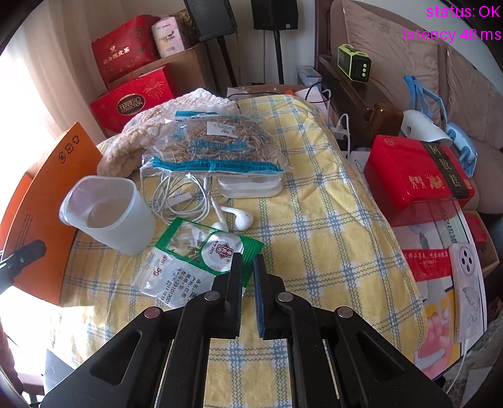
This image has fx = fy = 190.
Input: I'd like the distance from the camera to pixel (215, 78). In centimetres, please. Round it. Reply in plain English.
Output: Pixel (215, 78) has a depth from the camera of 77 centimetres.
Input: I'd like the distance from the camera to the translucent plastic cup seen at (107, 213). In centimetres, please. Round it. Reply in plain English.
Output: Judging by eye, the translucent plastic cup seen at (107, 213) is 16 centimetres from the camera.
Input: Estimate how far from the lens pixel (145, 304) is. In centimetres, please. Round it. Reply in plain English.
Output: The estimated depth of pixel (145, 304) from the camera is 13 centimetres.
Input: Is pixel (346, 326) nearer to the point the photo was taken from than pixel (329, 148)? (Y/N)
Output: Y
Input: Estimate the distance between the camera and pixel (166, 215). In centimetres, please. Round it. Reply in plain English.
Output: The estimated depth of pixel (166, 215) from the camera is 18 centimetres.
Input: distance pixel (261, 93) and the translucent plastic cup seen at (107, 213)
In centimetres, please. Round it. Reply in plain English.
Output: The vector from pixel (261, 93) to the translucent plastic cup seen at (107, 213) has a length of 62 centimetres.
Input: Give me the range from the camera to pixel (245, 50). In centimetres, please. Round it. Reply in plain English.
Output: Judging by eye, pixel (245, 50) is 70 centimetres from the camera.
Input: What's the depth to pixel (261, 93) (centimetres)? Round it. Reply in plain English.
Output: Measured from the camera, pixel (261, 93) is 59 centimetres away.
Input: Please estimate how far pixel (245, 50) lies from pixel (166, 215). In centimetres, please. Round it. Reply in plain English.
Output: Pixel (245, 50) and pixel (166, 215) are 93 centimetres apart.
